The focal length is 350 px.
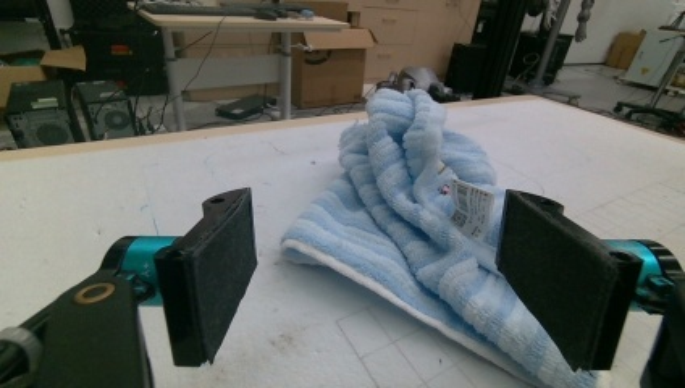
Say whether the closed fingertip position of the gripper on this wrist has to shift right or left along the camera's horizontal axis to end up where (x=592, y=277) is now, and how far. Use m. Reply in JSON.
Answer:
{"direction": "right", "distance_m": 0.039}

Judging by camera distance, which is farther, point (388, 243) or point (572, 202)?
point (572, 202)

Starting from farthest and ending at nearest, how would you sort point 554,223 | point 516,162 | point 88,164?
1. point 516,162
2. point 88,164
3. point 554,223

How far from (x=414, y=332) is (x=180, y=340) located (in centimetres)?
13.9

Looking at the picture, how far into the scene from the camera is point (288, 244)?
0.674ft

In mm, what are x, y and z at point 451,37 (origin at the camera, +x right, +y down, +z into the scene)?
(959, -1377, 3078)

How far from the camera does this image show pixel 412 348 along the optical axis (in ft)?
0.571

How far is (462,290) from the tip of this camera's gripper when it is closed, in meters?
0.094

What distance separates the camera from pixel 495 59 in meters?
1.409

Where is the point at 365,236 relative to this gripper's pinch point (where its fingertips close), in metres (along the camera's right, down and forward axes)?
(0.005, 0.020, 0.109)

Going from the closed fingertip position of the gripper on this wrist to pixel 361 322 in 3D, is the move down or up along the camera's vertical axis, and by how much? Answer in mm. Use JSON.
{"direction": "down", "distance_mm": 60}

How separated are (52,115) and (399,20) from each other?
2383mm

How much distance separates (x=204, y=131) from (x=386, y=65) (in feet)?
9.009

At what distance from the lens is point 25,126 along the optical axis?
116.8 centimetres

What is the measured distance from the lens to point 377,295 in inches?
7.96

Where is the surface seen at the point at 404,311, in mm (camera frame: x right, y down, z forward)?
(34, 65, 193)

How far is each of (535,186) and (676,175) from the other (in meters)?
0.196

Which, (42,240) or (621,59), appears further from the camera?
(621,59)

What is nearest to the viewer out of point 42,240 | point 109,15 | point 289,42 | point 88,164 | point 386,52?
point 42,240

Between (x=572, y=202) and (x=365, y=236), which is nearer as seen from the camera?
(x=365, y=236)

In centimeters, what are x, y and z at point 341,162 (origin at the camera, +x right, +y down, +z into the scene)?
(-0.1, -2.5, 27.4)

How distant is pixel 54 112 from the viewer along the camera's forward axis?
1190mm

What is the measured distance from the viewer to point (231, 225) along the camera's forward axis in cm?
8.5

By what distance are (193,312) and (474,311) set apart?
14.6 cm

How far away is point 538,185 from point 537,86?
3529 mm

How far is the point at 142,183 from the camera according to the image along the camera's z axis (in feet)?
0.925

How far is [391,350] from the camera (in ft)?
0.563
